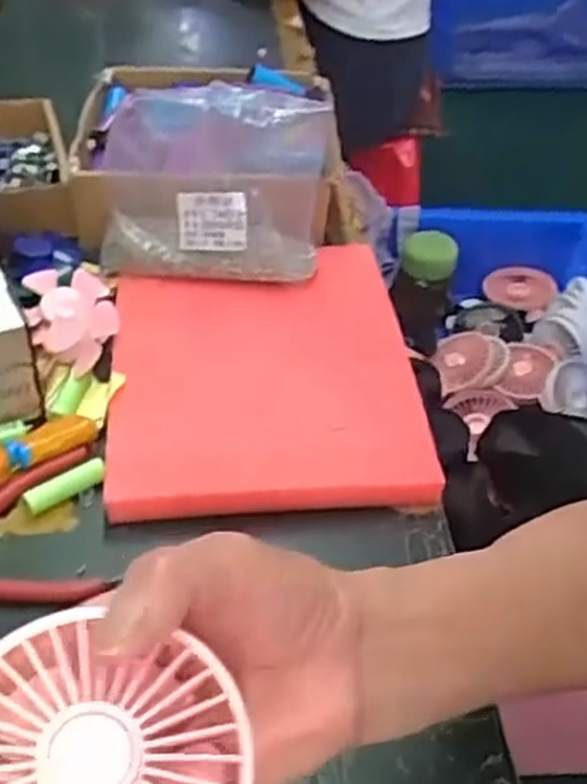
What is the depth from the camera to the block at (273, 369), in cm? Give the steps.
Edges: (105, 445), (435, 445)
Real size across the view ≈ 22.1 cm
Size in the image = 435 − 105 = 330 px
Focal length ≈ 850 px
Distance = focal length × real size / size in the image = 850 × 22.1 / 330 = 56.9 cm
